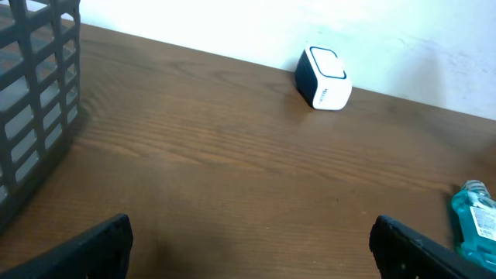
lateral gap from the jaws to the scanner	Right: 13.8 centimetres.
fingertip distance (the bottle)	37.8 centimetres.
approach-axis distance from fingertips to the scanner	40.5 centimetres.
